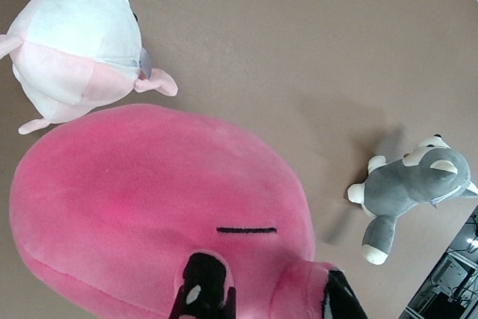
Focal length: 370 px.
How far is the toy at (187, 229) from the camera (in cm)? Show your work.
Real size: about 17.2 cm
Edge pixels: (19, 165), (350, 291)
Size in pixels = sqrt((350 - 19)^2 + (291 - 165)^2) = 354 px
Depth = focal length * real size / size in pixels = 370 * 17.2 / 354 = 18.0 cm
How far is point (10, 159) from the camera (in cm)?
42.4
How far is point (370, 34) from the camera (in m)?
0.609
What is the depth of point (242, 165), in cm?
19.2
